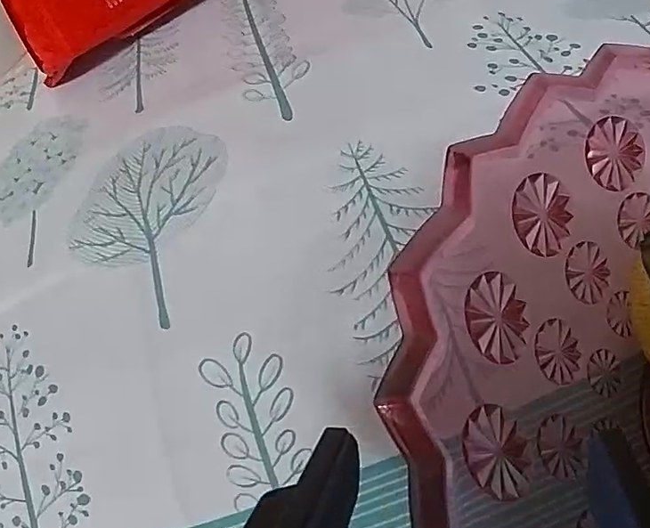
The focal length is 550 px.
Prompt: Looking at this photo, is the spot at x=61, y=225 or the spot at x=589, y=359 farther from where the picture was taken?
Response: The spot at x=61, y=225

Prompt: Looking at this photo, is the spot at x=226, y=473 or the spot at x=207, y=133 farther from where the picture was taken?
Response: The spot at x=207, y=133

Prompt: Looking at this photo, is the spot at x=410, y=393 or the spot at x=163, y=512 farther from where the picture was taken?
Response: The spot at x=163, y=512

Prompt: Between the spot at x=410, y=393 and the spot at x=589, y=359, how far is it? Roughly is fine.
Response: 8 cm

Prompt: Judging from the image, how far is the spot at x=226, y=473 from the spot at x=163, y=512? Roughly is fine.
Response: 3 cm

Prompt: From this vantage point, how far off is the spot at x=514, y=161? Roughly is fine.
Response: 17 cm

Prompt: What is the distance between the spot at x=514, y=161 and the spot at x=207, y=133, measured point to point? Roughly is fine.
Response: 18 cm

